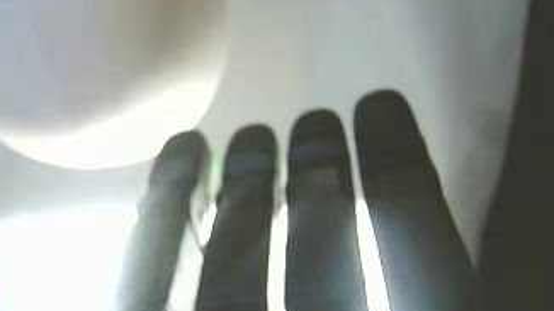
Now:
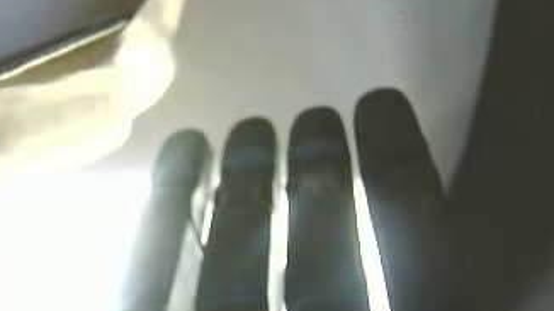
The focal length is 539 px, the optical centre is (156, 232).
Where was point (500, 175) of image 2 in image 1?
[541, 189]
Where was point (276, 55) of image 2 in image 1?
[311, 79]
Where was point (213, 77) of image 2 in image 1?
[250, 103]
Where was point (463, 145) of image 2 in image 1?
[501, 160]
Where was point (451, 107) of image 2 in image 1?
[487, 124]
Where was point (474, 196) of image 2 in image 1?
[516, 211]
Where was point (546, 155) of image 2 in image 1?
out of view
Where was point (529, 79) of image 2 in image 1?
out of view
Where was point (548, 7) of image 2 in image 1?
out of view
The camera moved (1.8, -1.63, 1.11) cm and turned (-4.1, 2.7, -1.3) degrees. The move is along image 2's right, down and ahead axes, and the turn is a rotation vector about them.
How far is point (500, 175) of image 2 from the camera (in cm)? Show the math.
Same point in image 1: (541, 189)
Lens distortion: too large to triangulate
Depth ≈ 52.2 cm
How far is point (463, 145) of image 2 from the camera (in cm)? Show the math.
Same point in image 1: (501, 160)
Lens distortion: too large to triangulate
Depth ≈ 52.2 cm
